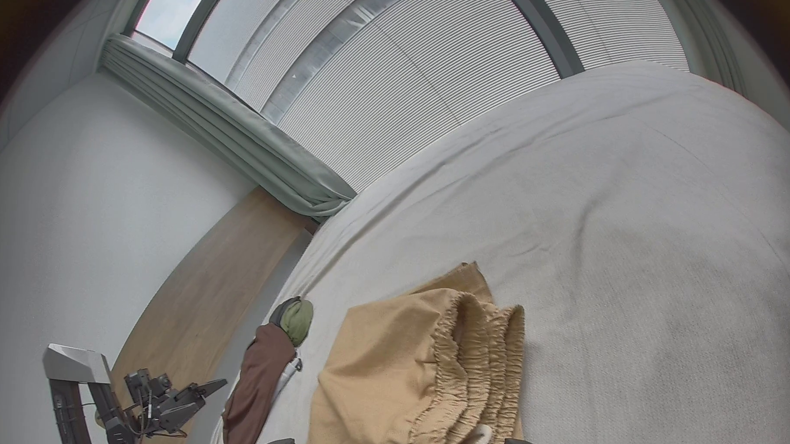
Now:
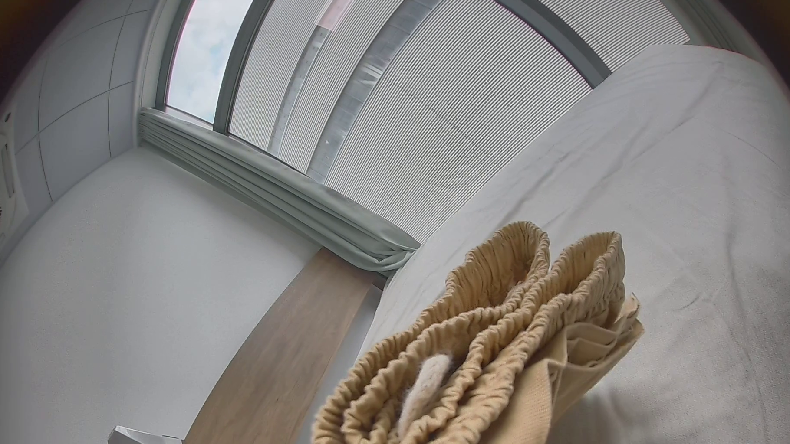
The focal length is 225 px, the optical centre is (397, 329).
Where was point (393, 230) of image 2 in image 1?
[331, 177]
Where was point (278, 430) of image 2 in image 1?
[196, 364]
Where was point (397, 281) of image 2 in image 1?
[327, 228]
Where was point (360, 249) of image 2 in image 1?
[296, 192]
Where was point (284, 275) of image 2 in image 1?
[214, 210]
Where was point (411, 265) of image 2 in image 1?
[342, 213]
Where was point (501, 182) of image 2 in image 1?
[439, 146]
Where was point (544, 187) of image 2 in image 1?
[464, 154]
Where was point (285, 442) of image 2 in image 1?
[203, 376]
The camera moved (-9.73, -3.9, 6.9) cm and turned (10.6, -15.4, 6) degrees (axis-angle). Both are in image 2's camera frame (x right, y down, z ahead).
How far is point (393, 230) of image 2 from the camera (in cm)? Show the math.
In image 1: (331, 177)
Lens distortion: too large to triangulate
Depth by eye ≈ 125.9 cm
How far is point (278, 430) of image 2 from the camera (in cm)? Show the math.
In image 1: (196, 364)
Lens distortion: too large to triangulate
Depth by eye ≈ 78.8 cm
